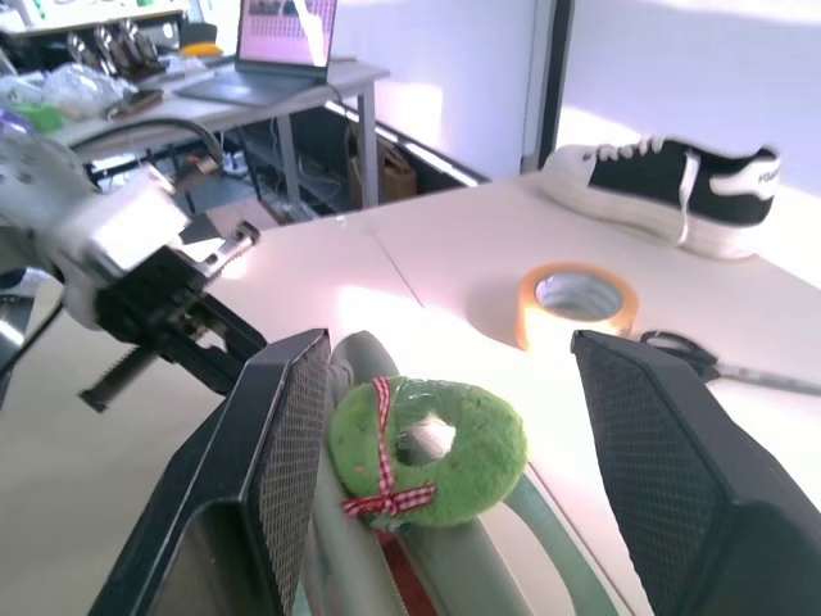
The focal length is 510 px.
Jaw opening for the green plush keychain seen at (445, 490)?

roughly 73 millimeters

